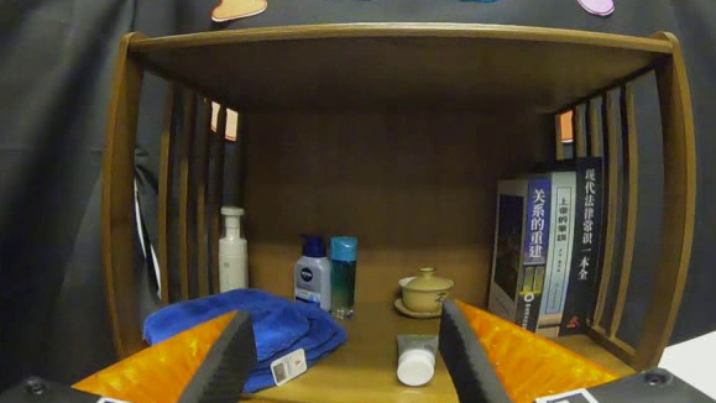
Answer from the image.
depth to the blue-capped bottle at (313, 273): 65.5 centimeters.
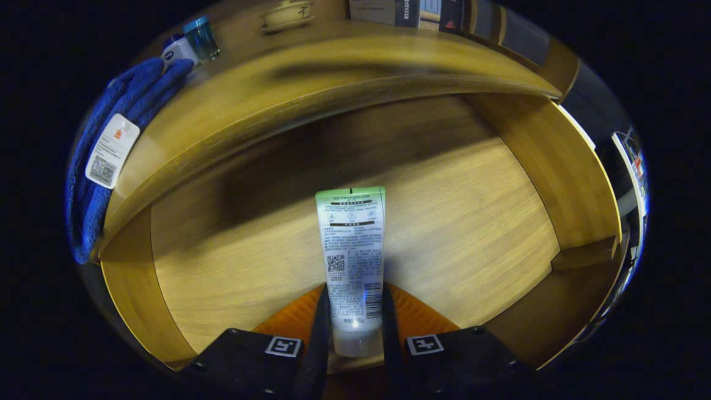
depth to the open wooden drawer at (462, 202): 17.1 centimeters.
